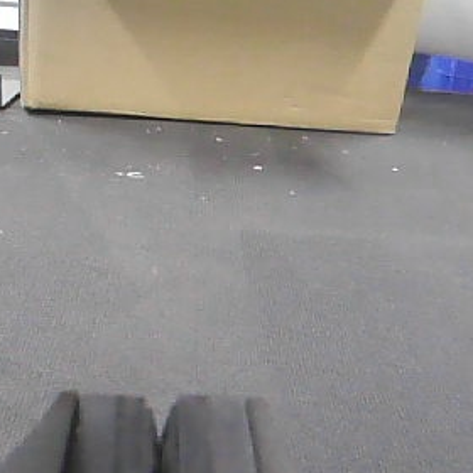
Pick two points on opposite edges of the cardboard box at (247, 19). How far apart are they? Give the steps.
Real span ≈ 44.0 cm
Edges: (22, 19), (418, 19)
Apparent span = 418 − 22 = 396 px
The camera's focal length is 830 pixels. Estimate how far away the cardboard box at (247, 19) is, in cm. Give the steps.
Depth = focal length × real span ÷ apparent span = 830 × 44.0 ÷ 396 = 92.2 cm
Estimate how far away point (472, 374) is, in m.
0.447
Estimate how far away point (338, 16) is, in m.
0.934
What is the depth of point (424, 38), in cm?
120.1
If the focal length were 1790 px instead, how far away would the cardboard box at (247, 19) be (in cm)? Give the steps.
Depth = focal length × real span ÷ apparent span = 1790 × 44.0 ÷ 396 = 198.9 cm
